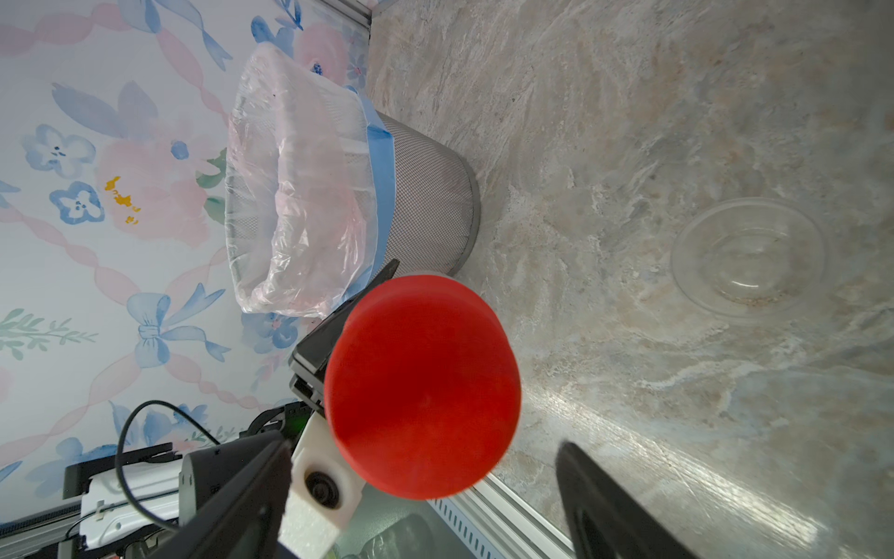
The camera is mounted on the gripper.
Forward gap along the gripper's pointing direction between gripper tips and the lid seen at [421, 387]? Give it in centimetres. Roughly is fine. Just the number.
1
